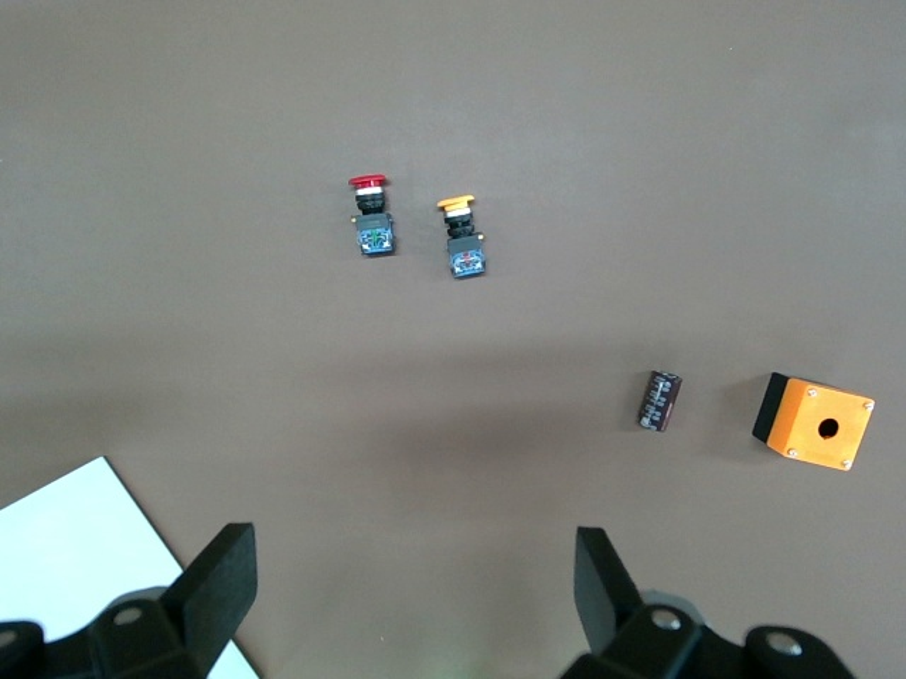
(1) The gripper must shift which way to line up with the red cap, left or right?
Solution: Going by the photo, left.
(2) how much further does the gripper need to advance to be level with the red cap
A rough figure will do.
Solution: Roughly 0.41 m.
